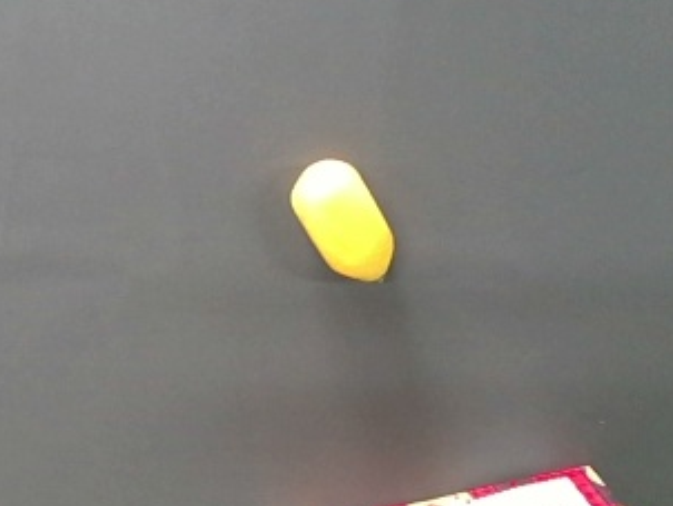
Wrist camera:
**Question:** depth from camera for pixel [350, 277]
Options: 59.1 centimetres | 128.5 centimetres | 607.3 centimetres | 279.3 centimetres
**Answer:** 59.1 centimetres

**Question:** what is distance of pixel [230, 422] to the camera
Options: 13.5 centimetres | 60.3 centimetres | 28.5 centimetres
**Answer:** 60.3 centimetres

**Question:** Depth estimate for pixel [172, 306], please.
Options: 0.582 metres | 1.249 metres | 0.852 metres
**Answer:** 0.582 metres

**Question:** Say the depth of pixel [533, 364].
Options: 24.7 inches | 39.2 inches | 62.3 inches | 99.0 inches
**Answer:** 24.7 inches

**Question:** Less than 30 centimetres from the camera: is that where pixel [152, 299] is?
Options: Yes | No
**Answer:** No

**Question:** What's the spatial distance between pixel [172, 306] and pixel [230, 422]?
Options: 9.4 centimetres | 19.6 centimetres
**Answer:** 9.4 centimetres

